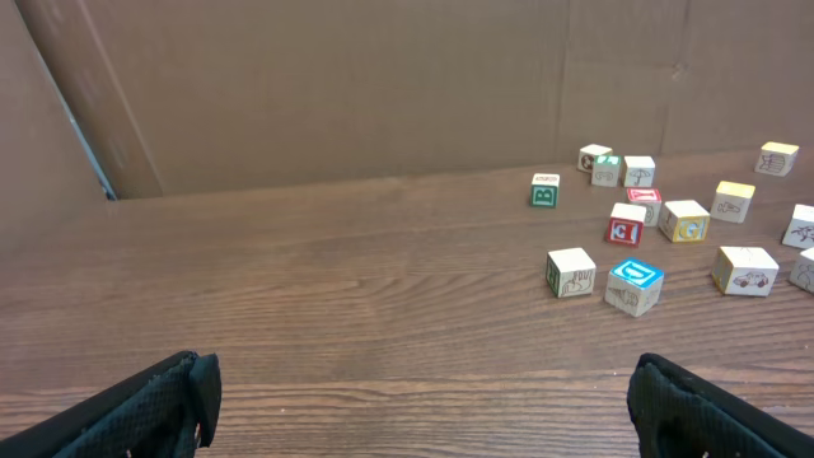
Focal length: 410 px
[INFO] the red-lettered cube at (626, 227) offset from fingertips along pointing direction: 29 cm
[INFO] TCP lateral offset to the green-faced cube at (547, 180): Right 16 cm
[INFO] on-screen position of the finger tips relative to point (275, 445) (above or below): Above
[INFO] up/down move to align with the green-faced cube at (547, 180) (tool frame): Down 9 cm
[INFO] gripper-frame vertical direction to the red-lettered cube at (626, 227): Down
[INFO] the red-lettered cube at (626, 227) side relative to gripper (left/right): Right
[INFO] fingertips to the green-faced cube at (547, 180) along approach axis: 40 cm
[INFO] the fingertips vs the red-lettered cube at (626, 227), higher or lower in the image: Lower
